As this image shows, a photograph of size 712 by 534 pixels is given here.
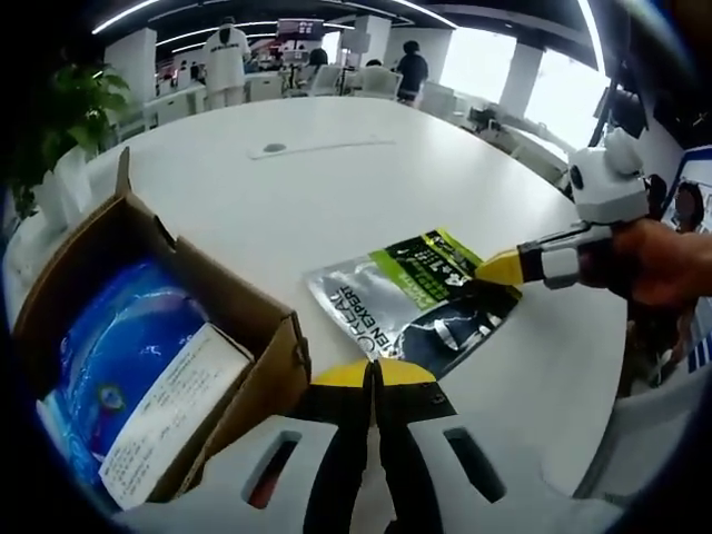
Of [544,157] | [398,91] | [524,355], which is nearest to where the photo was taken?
[524,355]

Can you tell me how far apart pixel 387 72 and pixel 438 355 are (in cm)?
322.5

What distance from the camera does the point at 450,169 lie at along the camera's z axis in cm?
38.8

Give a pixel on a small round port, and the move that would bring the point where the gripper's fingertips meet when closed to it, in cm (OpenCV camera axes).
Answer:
(274, 147), offset (-15.6, -24.2, 22.9)

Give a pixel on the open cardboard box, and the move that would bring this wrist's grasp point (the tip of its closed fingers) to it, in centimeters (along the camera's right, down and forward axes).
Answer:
[239, 334], offset (-5.0, -1.9, -4.0)

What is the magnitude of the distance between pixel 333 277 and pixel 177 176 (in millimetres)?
319

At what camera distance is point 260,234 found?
8.14 inches

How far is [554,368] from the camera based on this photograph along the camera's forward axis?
145 mm

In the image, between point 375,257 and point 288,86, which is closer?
point 375,257

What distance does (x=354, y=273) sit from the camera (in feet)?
0.622

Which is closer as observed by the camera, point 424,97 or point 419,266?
point 419,266

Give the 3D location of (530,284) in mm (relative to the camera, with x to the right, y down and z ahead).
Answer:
(182, 28, 215)

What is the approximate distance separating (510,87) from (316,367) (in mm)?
5561

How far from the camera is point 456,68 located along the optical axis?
3.770 metres

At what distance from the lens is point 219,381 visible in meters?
0.064

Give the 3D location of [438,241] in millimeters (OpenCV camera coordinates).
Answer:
(74, -17, 233)

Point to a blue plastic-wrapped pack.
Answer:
(111, 367)

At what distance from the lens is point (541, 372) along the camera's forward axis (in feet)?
0.471

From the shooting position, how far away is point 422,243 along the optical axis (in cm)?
22.7

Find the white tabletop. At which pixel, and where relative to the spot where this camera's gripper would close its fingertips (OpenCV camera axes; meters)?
(334, 178), offset (-0.039, -0.156, 0.172)

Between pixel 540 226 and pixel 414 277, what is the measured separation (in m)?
0.287
